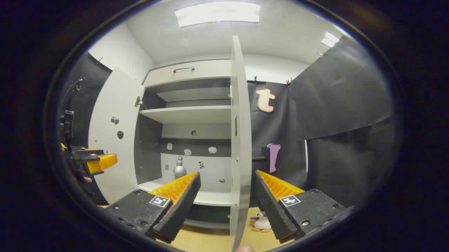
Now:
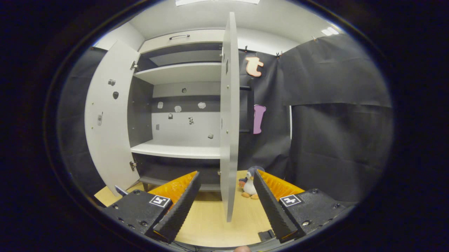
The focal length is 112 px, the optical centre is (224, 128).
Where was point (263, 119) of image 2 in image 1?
[278, 158]
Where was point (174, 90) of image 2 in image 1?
[183, 132]
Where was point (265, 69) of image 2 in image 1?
[277, 102]
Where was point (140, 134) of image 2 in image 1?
[149, 173]
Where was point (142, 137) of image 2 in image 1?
[150, 175]
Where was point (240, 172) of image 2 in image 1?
[252, 209]
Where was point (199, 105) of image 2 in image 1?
[209, 149]
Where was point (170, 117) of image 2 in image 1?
[180, 159]
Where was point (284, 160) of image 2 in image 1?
hidden
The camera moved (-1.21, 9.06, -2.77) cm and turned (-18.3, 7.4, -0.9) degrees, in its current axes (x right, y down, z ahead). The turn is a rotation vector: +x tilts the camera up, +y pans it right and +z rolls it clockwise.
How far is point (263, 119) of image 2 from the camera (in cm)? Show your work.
Match in image 1: (278, 158)
Lens distortion: too large to triangulate
Depth by eye: about 103.0 cm
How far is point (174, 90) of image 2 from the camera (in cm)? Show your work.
Match in image 1: (183, 132)
Lens distortion: too large to triangulate
Depth by eye: about 61.8 cm
